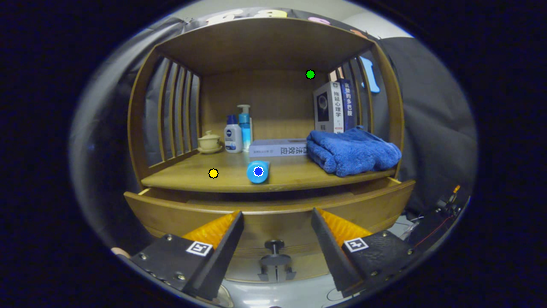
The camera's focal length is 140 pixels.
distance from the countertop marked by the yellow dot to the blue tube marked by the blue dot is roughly 0.11 metres
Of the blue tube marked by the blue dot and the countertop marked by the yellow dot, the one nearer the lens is the blue tube.
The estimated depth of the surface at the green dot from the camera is 0.48 metres.
